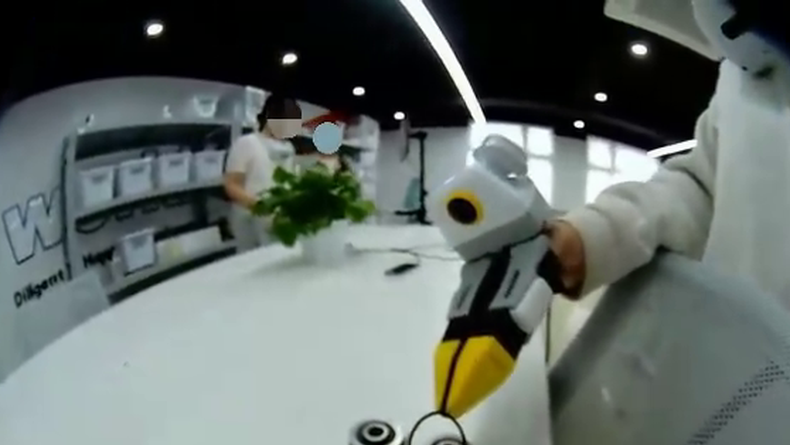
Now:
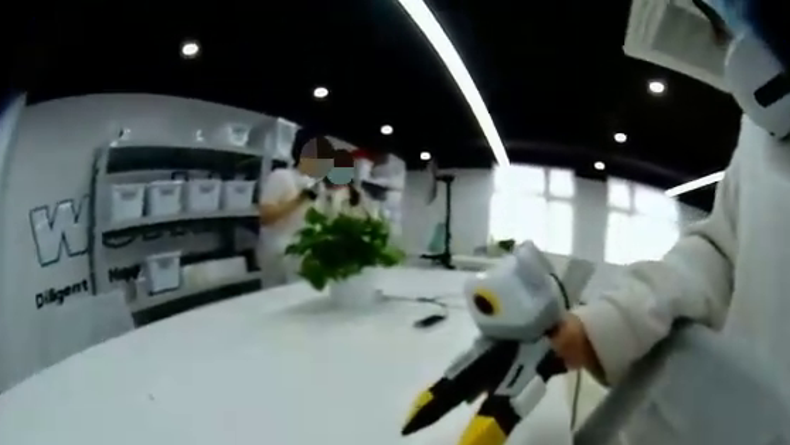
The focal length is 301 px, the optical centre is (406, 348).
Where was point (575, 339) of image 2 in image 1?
moved
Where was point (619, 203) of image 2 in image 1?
[600, 162]
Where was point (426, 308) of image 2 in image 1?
[399, 257]
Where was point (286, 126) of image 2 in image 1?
[255, 94]
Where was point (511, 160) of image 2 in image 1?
[488, 118]
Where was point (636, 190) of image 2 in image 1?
[617, 150]
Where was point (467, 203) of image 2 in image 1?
[442, 160]
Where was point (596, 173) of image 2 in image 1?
[576, 132]
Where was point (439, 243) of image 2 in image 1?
[414, 199]
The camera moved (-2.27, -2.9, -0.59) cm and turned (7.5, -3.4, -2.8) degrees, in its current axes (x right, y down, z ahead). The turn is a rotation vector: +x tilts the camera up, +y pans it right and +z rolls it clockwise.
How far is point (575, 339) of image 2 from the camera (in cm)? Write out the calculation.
Same point in image 1: it moved, so can't triangulate
Depth ≈ 25.5 cm
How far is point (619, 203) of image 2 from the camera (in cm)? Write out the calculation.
Same point in image 1: (600, 162)
Lens distortion: too large to triangulate
Depth ≈ 344.2 cm
